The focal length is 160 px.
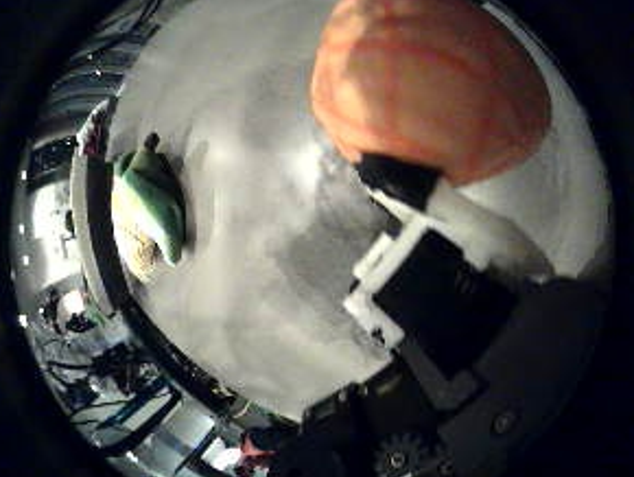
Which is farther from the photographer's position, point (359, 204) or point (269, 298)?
point (269, 298)

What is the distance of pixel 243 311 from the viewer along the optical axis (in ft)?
0.486

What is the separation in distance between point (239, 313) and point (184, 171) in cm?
15.6

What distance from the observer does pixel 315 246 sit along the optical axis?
112 mm

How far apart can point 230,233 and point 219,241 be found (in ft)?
0.057

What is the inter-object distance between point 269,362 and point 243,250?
0.140m

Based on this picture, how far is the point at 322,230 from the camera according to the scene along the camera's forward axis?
109mm

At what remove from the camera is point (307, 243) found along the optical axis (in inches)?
4.47

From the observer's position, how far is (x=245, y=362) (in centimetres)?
17.6

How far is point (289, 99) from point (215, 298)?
198 millimetres

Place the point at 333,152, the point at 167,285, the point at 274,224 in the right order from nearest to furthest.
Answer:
the point at 333,152, the point at 274,224, the point at 167,285

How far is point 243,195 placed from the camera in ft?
0.384

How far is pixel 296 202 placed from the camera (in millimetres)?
108

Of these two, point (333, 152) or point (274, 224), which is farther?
point (274, 224)

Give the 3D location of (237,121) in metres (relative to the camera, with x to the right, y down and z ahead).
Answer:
(-0.062, -0.093, 0.104)

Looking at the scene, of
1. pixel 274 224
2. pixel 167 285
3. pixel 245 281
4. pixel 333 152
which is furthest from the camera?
pixel 167 285

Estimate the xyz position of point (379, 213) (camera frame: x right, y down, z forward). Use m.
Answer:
(0.038, -0.015, 0.097)

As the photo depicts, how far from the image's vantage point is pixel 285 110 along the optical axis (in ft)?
0.309

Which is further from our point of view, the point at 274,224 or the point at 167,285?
the point at 167,285

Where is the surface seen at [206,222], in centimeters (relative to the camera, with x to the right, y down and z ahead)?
(-10.2, -1.5, 13.3)

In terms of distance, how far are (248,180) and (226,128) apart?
0.053 meters

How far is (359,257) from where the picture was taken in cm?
10.7

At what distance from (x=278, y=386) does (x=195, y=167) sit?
0.926 feet
